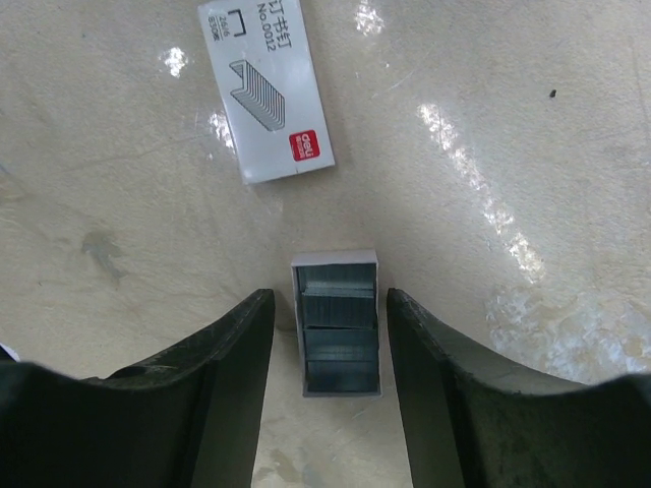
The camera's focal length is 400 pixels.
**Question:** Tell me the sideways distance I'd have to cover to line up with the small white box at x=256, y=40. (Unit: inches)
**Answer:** From here, 0.8 inches left.

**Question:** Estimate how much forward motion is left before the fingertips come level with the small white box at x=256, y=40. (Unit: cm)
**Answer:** About 4.1 centimetres along the axis.

